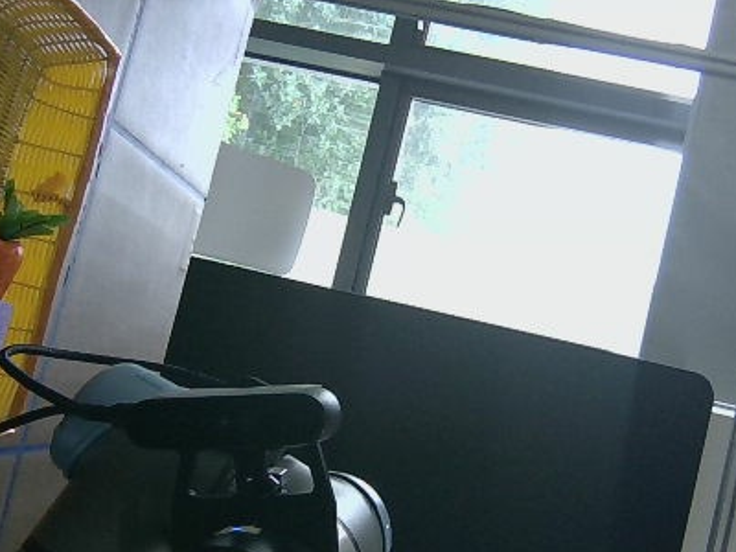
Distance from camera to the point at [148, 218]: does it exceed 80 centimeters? yes
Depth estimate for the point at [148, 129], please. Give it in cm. approx. 116.9 centimeters
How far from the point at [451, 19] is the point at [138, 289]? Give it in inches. approx. 29.5 inches
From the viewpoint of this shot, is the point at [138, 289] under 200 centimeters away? yes
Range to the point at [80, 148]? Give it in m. approx. 0.864 meters
